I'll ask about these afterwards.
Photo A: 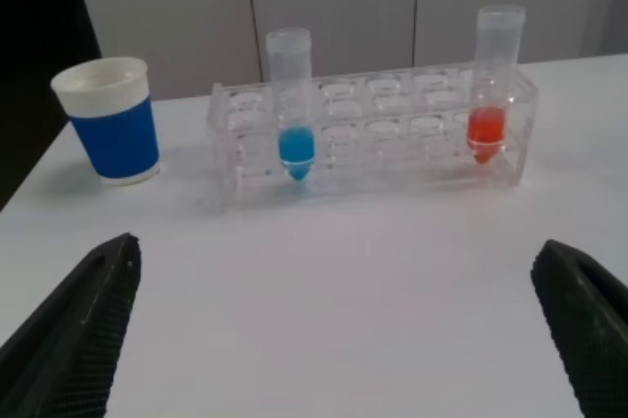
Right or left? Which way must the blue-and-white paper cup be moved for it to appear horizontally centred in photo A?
Right
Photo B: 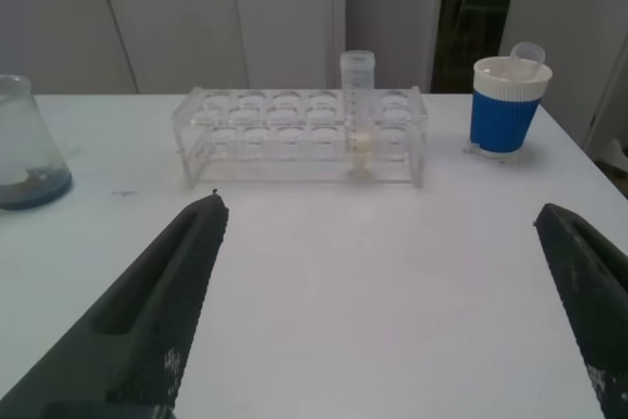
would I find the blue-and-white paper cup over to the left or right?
Right
